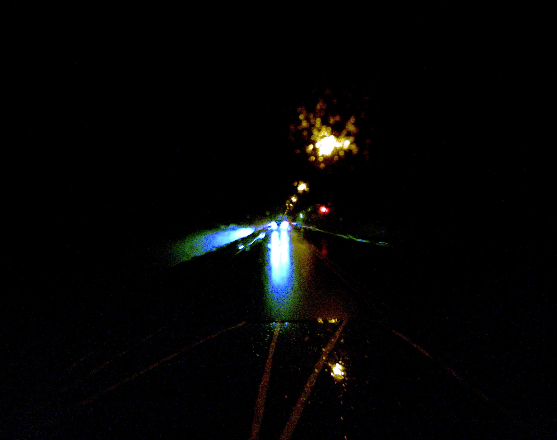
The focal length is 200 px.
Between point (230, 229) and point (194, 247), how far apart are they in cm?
534

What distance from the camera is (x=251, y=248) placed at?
12.3 meters

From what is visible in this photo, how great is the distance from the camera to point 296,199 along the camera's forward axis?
3219 cm

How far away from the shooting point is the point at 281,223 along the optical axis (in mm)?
29663

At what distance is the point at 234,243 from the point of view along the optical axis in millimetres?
13112

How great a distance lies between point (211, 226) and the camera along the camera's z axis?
32.3 feet

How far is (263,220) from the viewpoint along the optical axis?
3908 cm

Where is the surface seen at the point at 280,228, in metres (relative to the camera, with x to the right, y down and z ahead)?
(0.19, 1.01, 29.57)

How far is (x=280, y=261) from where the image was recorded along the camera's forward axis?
8051 millimetres

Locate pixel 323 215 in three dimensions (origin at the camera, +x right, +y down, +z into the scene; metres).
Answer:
(7.21, -1.04, 32.51)

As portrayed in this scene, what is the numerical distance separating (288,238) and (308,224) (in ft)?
109

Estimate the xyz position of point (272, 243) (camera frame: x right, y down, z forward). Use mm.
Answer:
(-508, 1569, 14602)

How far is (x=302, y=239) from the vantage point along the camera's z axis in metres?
16.1

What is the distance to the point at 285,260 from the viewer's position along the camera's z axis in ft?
26.7
